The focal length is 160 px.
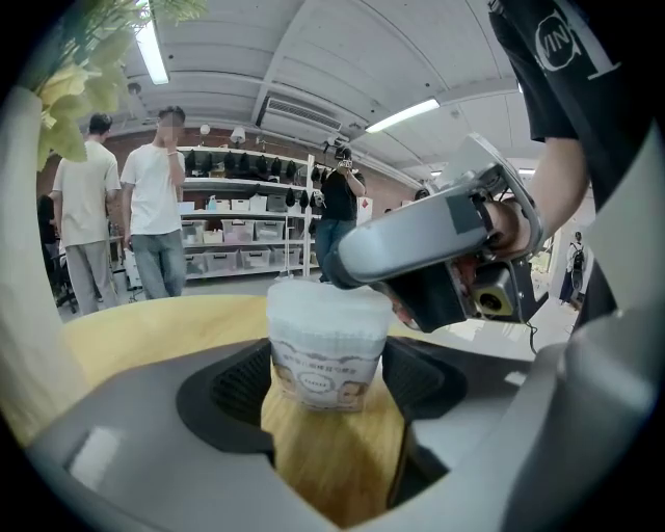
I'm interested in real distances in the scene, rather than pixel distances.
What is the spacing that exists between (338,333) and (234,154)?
2.561 m

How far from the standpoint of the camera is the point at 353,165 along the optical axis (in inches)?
139.19

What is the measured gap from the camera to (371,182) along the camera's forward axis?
3.923m

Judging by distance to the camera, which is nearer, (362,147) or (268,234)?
(268,234)

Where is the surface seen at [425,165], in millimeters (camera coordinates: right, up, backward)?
(2718, 2718, -3481)

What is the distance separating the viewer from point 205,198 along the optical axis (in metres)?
2.059

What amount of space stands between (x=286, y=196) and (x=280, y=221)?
40.0cm

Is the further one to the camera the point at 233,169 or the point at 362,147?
the point at 362,147

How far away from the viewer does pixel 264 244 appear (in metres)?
2.354

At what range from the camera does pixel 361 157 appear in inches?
128.95

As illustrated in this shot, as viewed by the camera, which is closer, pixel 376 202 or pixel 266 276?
pixel 266 276

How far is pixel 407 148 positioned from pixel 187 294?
517.8cm

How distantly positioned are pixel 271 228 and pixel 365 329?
7.885 feet

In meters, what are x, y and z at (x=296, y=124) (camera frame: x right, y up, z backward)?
(-0.525, 2.410, -2.132)

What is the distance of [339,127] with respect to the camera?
229.8 centimetres

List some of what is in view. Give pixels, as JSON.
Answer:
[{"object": "labelled cotton swab container", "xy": [327, 365]}]

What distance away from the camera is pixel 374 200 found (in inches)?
161.00

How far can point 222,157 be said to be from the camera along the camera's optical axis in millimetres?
1681
